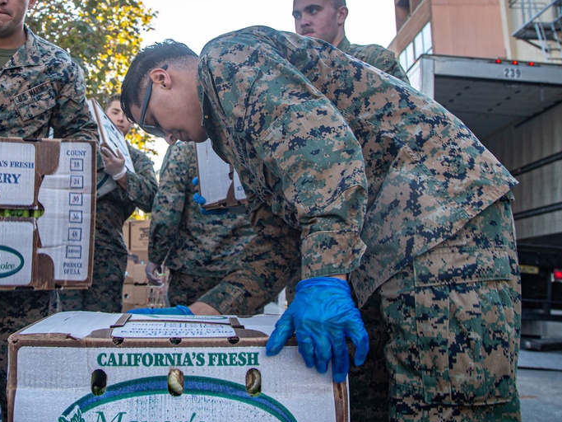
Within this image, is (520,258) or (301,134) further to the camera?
(520,258)

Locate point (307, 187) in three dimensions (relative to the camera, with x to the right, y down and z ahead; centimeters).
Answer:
(6, -5, 131)

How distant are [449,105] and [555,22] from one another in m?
7.01

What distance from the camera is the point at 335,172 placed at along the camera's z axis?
1303 mm

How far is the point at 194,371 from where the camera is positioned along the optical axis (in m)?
1.24

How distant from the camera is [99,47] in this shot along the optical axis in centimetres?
761

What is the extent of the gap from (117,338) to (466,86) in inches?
295

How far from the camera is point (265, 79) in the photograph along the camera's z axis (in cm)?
141

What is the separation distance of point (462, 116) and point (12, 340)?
356 inches

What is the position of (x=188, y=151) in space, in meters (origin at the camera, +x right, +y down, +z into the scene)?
(-0.55, -0.36, 3.42)

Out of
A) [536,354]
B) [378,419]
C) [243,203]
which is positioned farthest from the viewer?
[536,354]

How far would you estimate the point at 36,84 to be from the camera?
7.46 feet

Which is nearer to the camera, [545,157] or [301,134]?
[301,134]

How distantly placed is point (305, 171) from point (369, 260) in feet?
1.14

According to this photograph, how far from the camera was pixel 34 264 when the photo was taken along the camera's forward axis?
6.50 ft

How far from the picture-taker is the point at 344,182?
1295 millimetres

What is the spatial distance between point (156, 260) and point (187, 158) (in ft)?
2.24

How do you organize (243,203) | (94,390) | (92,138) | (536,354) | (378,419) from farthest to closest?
(536,354)
(243,203)
(92,138)
(378,419)
(94,390)

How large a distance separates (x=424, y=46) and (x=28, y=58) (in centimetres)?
2179

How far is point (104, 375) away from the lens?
1.23 m

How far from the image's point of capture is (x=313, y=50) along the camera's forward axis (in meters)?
1.59

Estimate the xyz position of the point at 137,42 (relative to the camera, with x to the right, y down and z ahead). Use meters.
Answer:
(-2.46, -2.89, 9.73)
